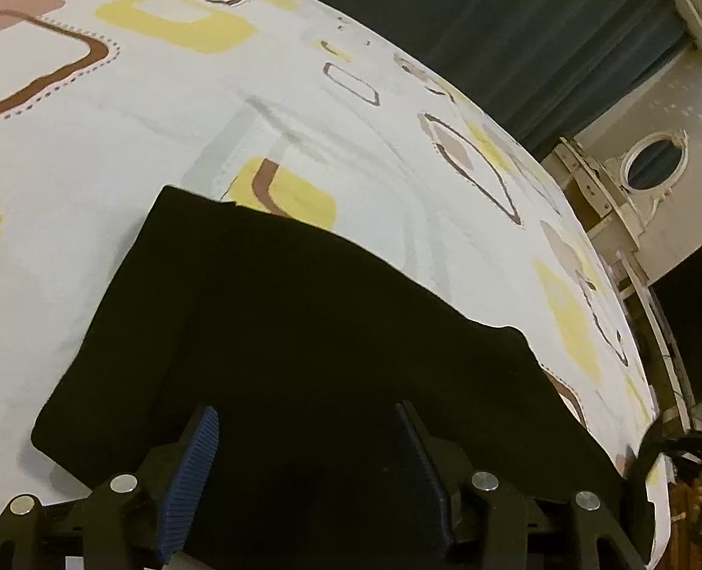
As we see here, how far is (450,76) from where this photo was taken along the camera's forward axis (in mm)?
2480

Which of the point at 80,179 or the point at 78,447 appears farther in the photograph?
the point at 80,179

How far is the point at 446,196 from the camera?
47.2 centimetres

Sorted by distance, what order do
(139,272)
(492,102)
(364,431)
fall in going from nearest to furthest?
(139,272)
(364,431)
(492,102)

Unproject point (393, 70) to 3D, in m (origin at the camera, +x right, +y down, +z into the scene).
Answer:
(0.126, -0.555, 0.842)

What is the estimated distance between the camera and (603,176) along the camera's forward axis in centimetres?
245.3

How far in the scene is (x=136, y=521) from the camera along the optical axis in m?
0.055

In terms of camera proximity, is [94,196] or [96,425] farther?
[94,196]

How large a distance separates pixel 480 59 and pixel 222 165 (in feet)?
9.570

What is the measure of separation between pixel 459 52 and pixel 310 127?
8.849 feet

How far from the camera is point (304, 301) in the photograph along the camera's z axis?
0.184m

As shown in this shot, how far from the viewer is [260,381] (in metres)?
0.156

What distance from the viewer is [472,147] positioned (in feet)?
2.561

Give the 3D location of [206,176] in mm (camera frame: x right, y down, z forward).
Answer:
(-97, -77, 235)

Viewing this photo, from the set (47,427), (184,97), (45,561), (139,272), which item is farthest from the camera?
(184,97)

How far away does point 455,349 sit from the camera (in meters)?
0.238

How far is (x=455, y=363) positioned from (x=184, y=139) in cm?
25.0

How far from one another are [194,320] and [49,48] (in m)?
0.333

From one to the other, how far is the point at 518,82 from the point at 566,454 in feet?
10.107

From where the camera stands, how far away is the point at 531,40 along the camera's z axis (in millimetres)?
2192

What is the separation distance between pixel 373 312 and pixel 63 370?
0.523 ft

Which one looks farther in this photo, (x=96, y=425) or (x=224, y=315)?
(x=224, y=315)

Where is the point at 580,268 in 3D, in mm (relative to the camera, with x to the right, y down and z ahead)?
(595, -55, 827)
